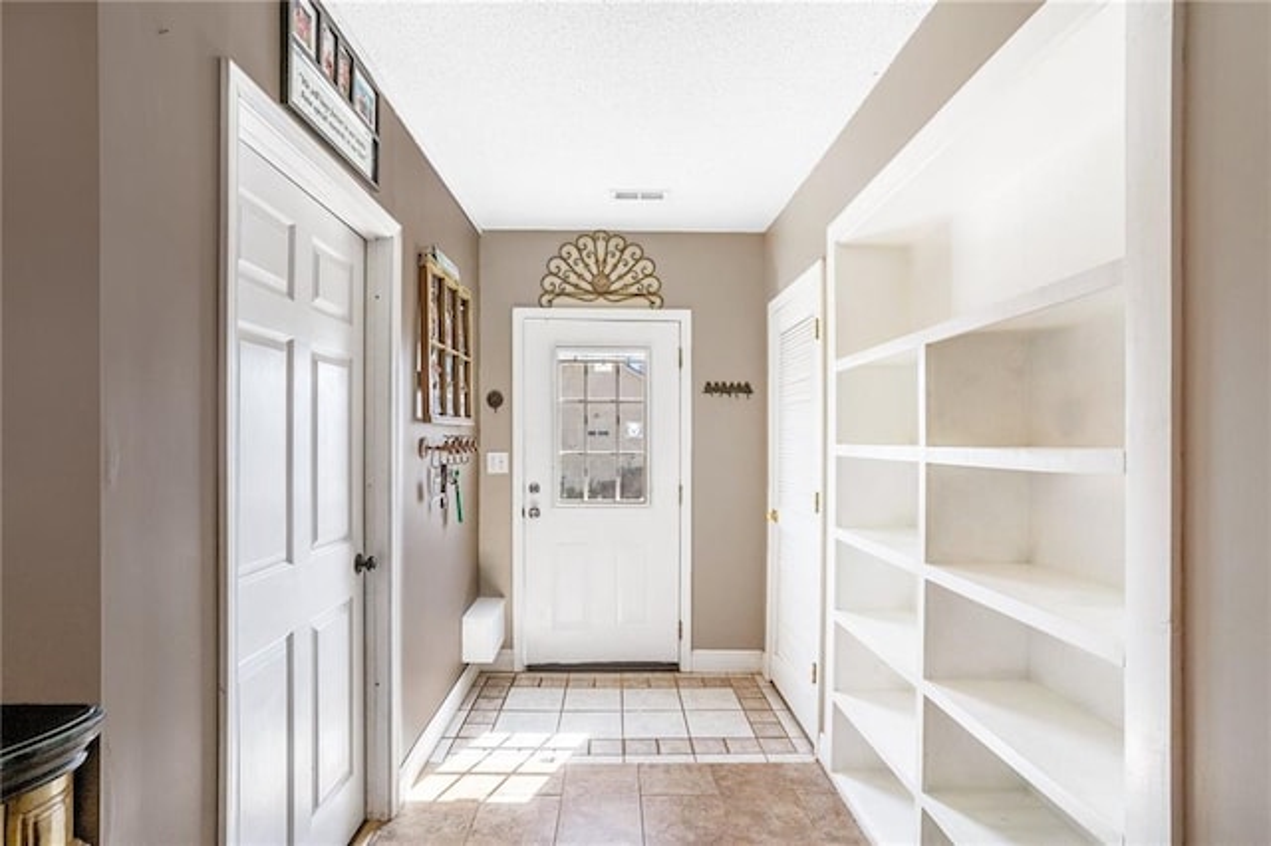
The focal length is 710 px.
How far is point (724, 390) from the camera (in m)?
3.848
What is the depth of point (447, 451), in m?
3.086
